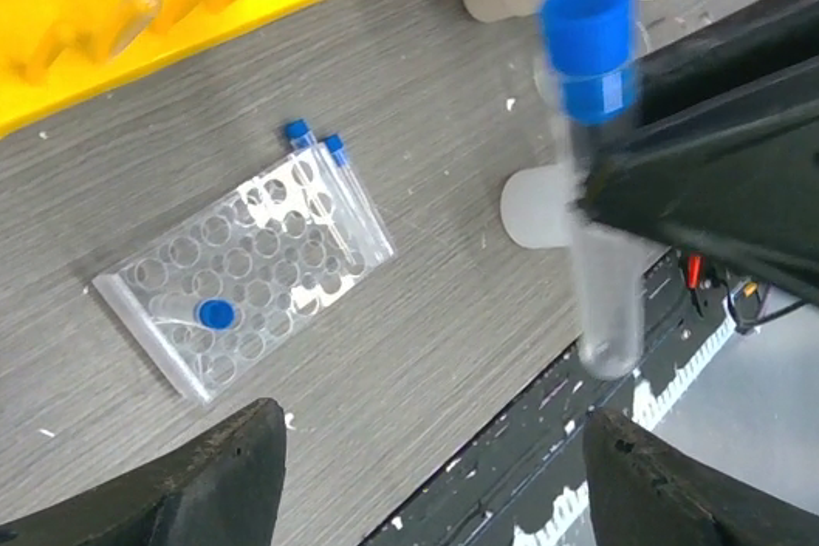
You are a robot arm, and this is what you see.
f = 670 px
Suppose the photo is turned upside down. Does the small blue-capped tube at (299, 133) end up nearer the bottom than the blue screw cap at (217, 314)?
Yes.

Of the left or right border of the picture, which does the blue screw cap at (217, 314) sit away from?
Right.

